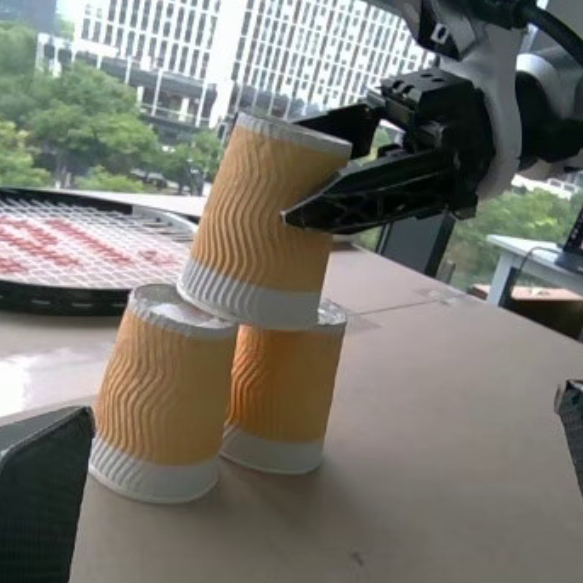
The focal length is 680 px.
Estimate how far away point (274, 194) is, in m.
0.279
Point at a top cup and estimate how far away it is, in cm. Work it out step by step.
Location: (255, 269)
Endpoints: (243, 321), (289, 124)
Span in the image = sqrt((289 - 243)**2 + (321 - 124)**2) = 202 px
Real span ~ 8.3 cm
Distance = focal length * real span / span in the image = 680 * 8.3 / 202 = 27.9 cm
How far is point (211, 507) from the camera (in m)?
0.311
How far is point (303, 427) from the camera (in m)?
0.344
